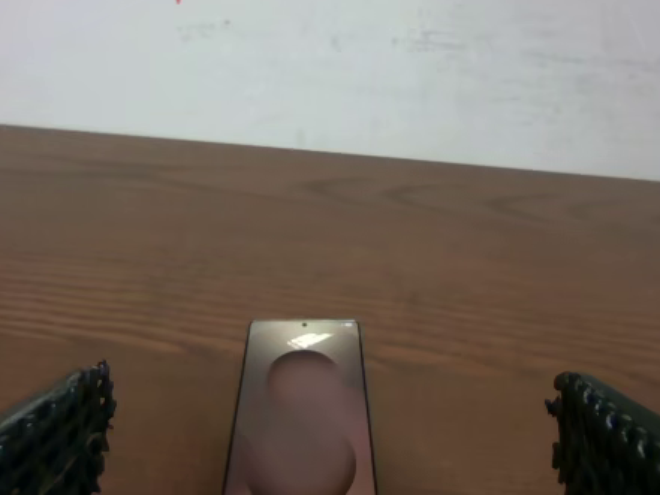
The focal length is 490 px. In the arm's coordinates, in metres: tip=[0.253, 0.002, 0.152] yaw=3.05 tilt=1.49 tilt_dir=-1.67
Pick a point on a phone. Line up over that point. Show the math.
Phone: pixel (300, 447)
Going straight down, the gripper lands: below the picture
Gap right in the picture ~ -0.009 m
Gap up in the picture ~ 0.100 m
Picture right, in the arm's axes = (cos(yaw), sin(yaw)) = (cos(3.05), sin(3.05)) = (-0.996, 0.091)
Picture up, in the arm's axes = (-sin(yaw), cos(yaw)) = (-0.091, -0.996)
Move = gap right * picture right + gap up * picture up = -0.009 * (-0.996, 0.091) + 0.100 * (-0.091, -0.996) = (0.000, -0.100) m
New position = tip + move = (0.253, 0.002) + (0.000, -0.100) = (0.253, -0.098) m
Distance to move = sqrt(0.000**2 + (-0.100)**2) = 0.100 m
Already lined up (within 0.02 m)? 0.100 >= 0.02, so no
